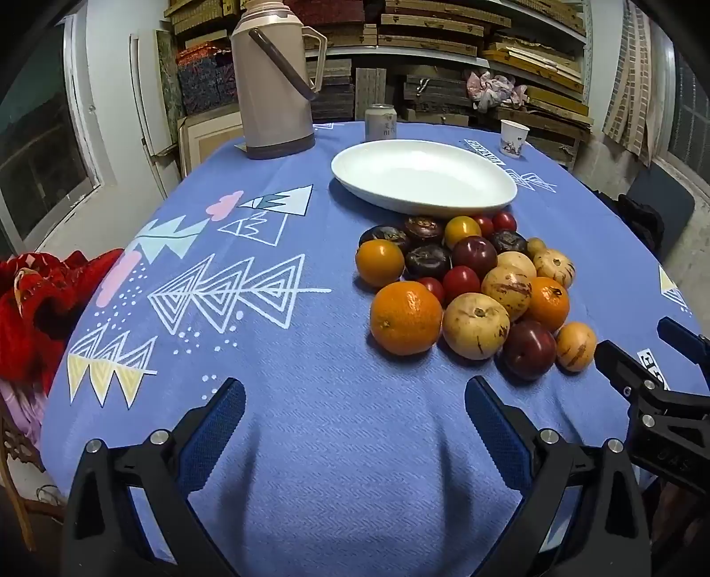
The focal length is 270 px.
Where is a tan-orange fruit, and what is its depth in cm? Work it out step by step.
Location: (405, 313)
Edges: (406, 281), (406, 355)
Apparent span = 355 - 281 = 74 px
Physical span ~ 4.6 cm
Depth = focal length * physical span / apparent span = 270 * 4.6 / 74 = 16.8 cm
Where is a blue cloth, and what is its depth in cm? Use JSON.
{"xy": [356, 465], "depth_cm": 13.3}
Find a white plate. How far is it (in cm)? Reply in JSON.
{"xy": [410, 177], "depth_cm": 36.6}
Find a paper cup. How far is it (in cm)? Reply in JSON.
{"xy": [514, 135], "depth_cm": 46.3}
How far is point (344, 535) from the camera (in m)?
0.104
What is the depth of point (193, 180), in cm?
42.9
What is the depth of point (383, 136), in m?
0.476
